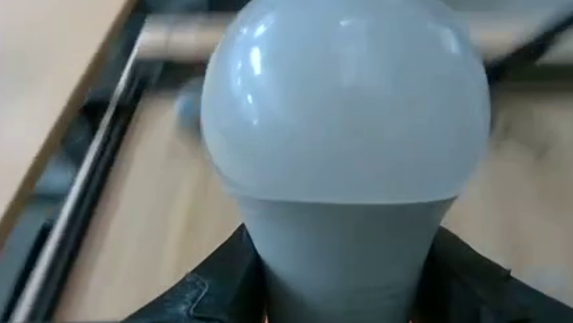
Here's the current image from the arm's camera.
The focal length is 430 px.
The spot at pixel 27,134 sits 0.663 meters from the camera.
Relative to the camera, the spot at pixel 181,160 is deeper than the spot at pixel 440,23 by 0.510 meters.
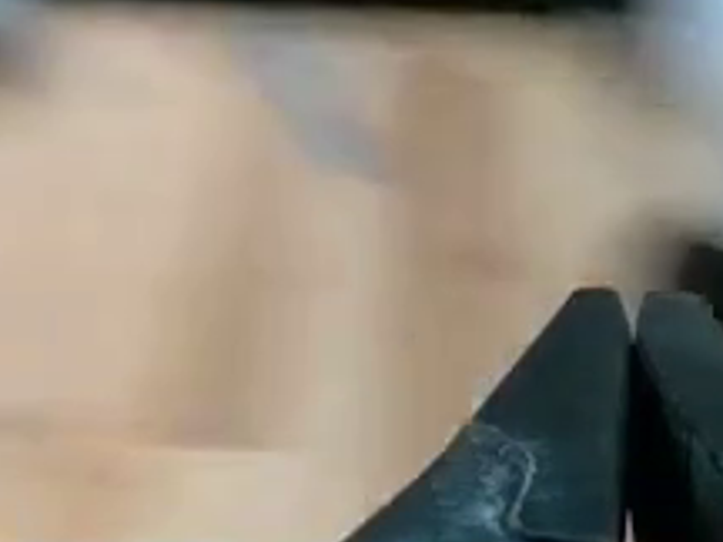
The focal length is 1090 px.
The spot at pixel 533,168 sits 0.567 meters from the camera.
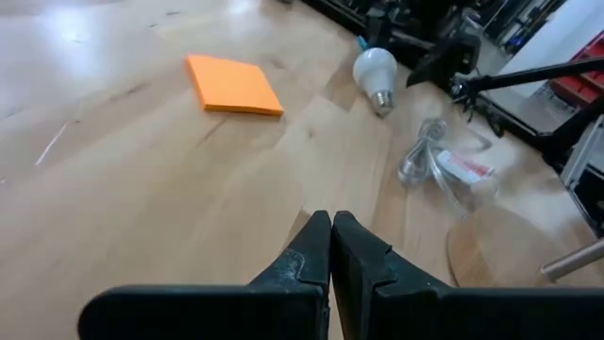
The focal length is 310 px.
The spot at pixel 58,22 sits 0.247 meters from the camera.
